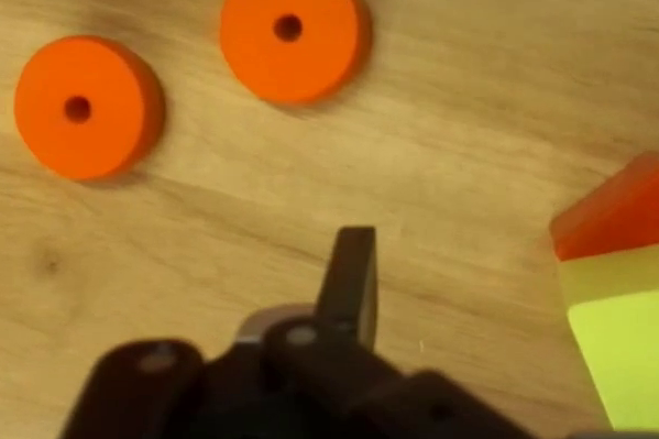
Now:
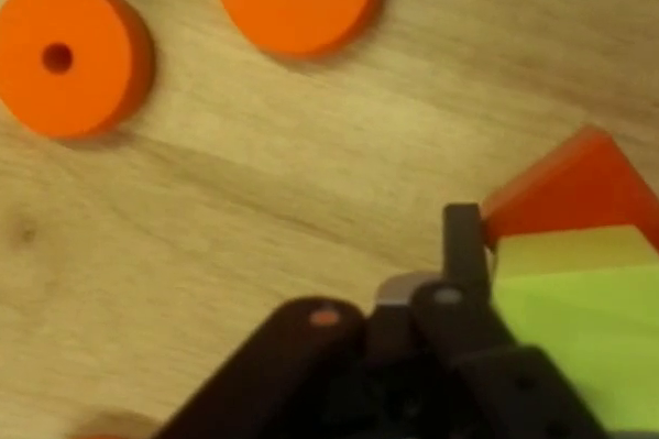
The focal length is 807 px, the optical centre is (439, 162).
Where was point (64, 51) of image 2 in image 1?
[83, 102]
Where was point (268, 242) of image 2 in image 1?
[271, 269]
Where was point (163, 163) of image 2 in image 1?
[174, 199]
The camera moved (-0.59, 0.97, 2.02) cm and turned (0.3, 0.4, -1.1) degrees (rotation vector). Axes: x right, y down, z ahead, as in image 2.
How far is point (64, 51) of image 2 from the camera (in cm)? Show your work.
Same point in image 1: (83, 102)
Lens distortion: small
With the camera's turn undone = (83, 102) rotated by (-0.3, -0.4, 1.1) degrees = (78, 99)
Disparity in y = 99 - 51 = 48 px
Pixels from centre = 99 - 162 = -63 px
Depth = (focal length * move down - pixels from centre * move ahead) / disparity = (807 * 0.97 - (-63) * 2.02) / 48 = (782.79 - (-127.26)) / 48 = 910.05 / 48 = 19.0 cm
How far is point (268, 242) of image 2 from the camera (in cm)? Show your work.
Same point in image 1: (271, 269)
Lens distortion: small
With the camera's turn undone = (271, 269) rotated by (-0.3, -0.4, 1.1) degrees = (263, 270)
Disparity in y = 270 - 242 = 28 px
Pixels from centre = 270 - 162 = 108 px
Depth = (focal length * move down - pixels from centre * move ahead) / disparity = (807 * 0.97 - 108 * 2.02) / 28 = (782.79 - 218.16) / 28 = 564.63 / 28 = 20.2 cm
